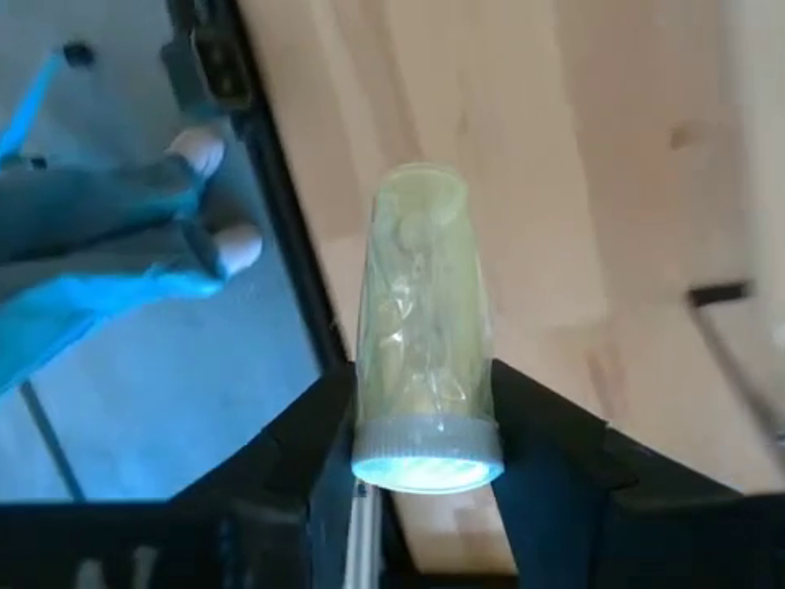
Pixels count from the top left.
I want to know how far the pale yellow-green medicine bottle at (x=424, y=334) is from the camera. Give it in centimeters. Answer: 9.5 cm
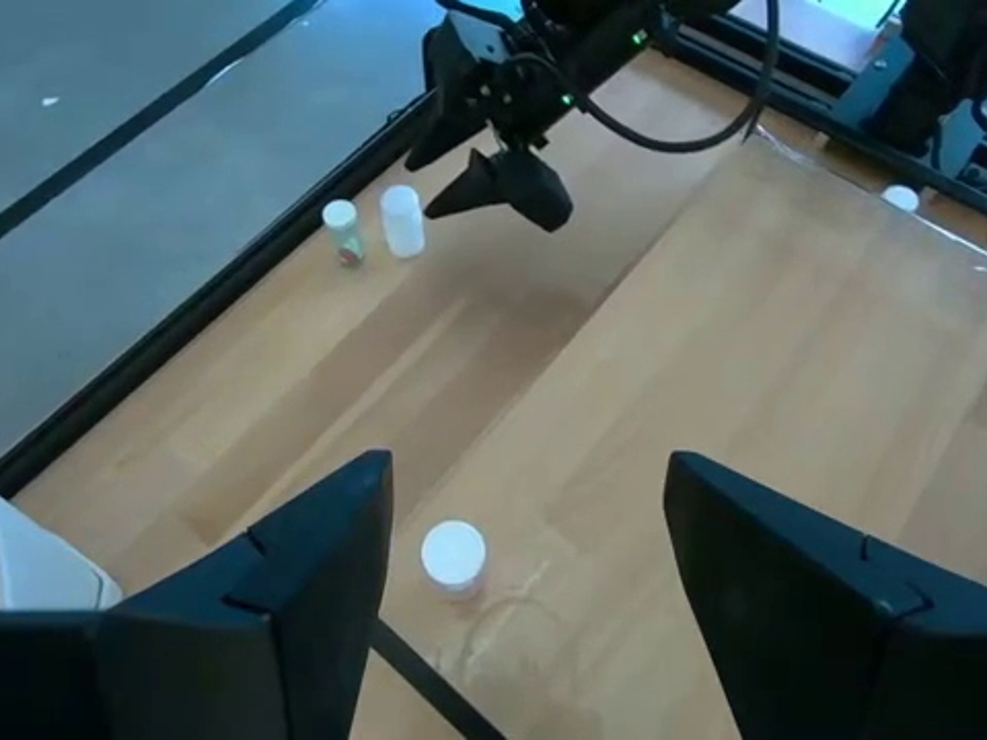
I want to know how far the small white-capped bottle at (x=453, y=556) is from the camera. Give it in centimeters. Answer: 27.3 cm
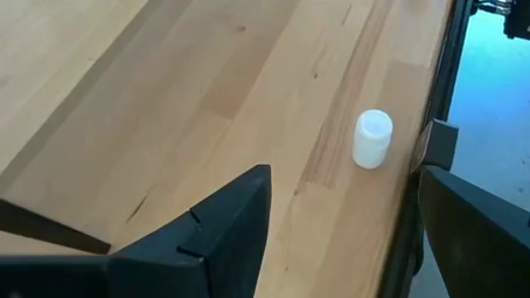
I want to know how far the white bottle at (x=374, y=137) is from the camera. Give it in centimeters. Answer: 32.7 cm
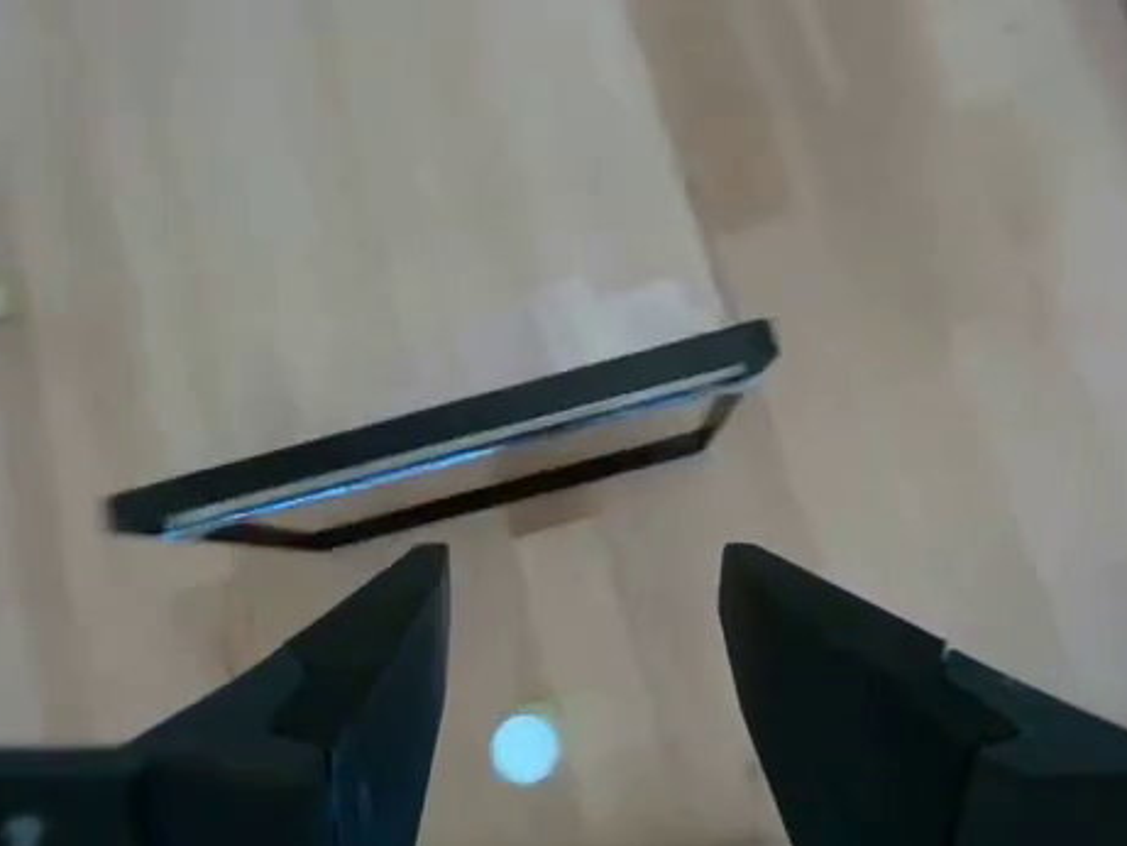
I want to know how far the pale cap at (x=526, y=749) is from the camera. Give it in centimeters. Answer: 32.8 cm
